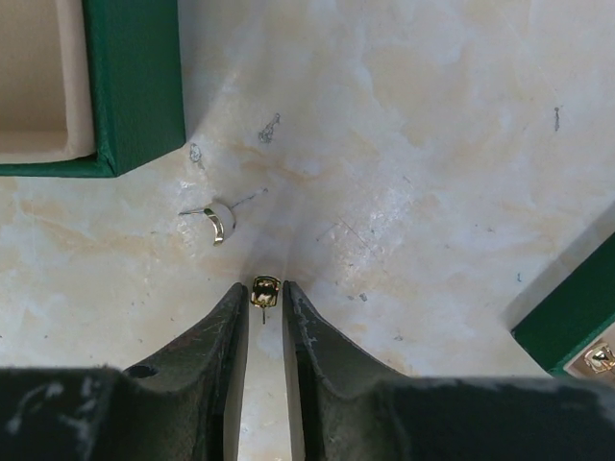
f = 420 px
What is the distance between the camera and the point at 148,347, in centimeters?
16cm
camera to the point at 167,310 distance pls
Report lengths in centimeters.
15cm
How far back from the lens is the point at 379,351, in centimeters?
16cm
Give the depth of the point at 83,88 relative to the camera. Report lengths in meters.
0.07m
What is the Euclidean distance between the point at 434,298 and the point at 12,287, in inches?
6in
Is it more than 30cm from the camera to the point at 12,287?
No
